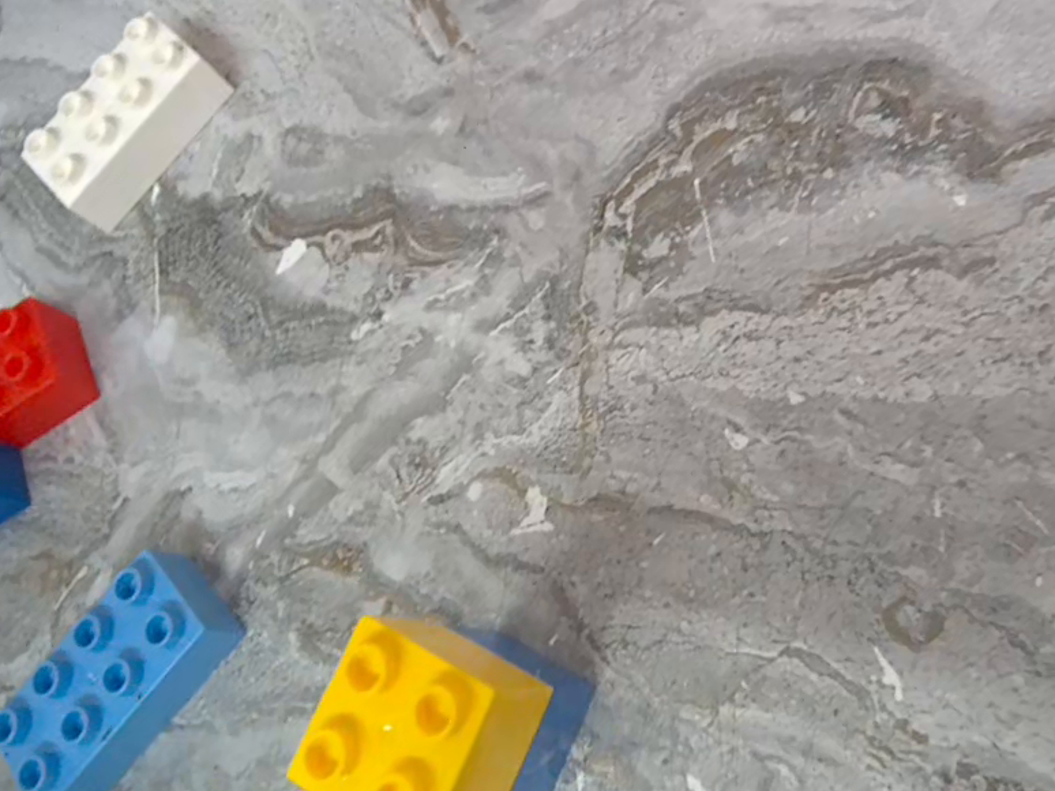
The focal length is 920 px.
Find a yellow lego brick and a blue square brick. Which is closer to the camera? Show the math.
Yellow lego brick: at (423, 728), depth ≈ 17.1 cm
Blue square brick: at (150, 643), depth ≈ 25.4 cm
Comparison: 17.1 < 25.4
Closer to the camera: yellow lego brick
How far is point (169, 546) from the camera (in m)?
0.286
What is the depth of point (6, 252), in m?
0.330
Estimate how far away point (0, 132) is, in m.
0.347
